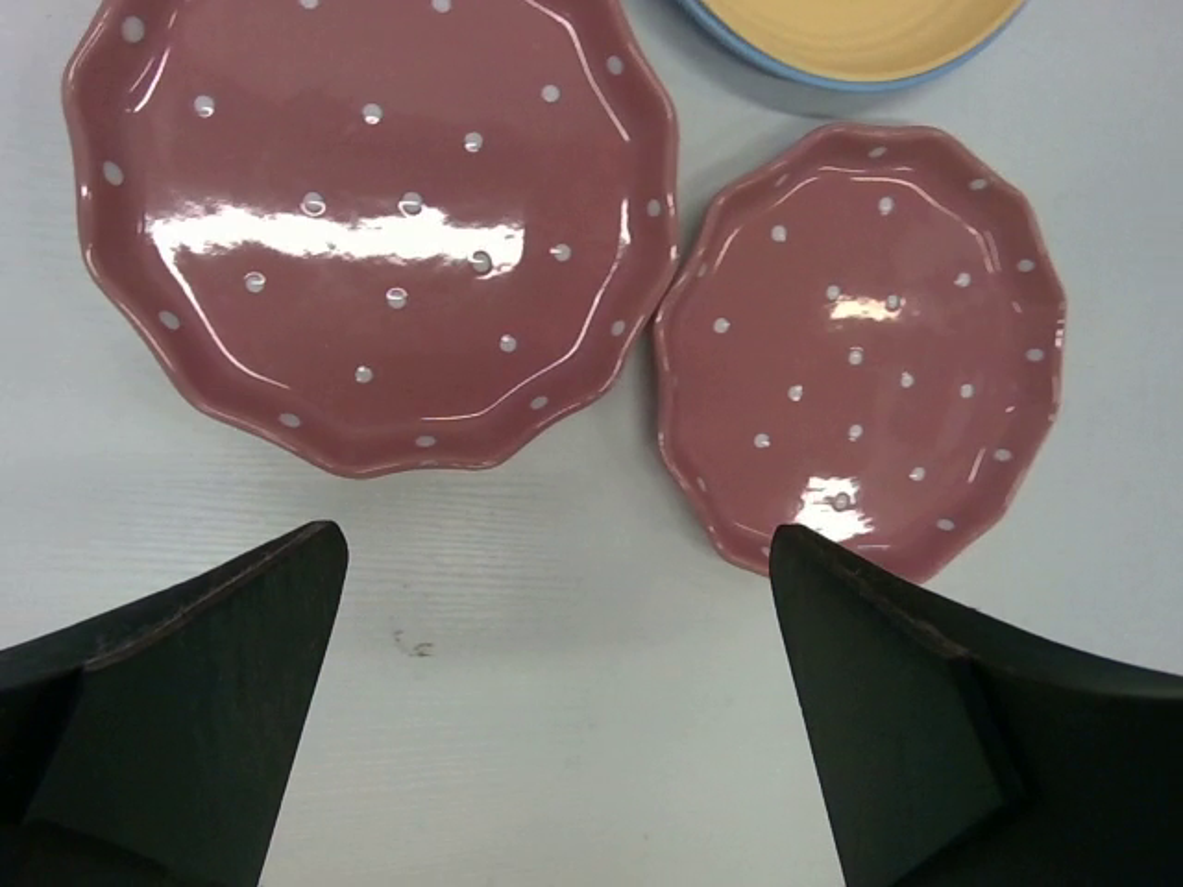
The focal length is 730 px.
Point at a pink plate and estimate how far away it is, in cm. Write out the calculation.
Position in the image: (379, 222)
Edges: (82, 238), (675, 238)
Apparent span = 675 - 82 = 593 px
True span ≈ 19.0 cm
Depth = focal length · true span / apparent span = 730 · 19.0 / 593 = 23.4 cm
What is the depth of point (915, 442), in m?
0.32
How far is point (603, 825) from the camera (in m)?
0.32
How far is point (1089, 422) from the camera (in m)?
0.36
